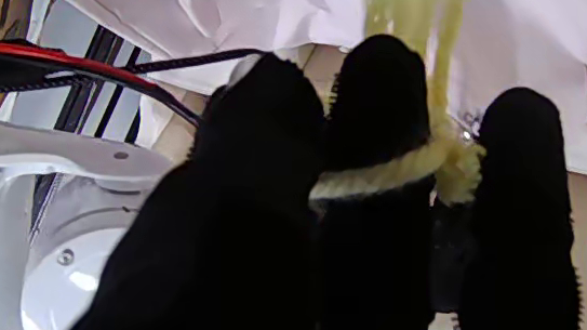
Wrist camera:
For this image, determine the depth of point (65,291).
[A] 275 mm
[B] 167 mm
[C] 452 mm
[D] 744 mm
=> [A]
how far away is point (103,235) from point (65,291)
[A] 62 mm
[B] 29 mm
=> [B]
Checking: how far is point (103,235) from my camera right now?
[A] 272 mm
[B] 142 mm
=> [A]
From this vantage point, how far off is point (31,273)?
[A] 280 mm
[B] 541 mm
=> [A]
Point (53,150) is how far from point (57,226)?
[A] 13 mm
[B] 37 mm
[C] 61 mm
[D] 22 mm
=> [B]
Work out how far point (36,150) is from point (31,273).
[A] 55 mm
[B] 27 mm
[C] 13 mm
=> [A]
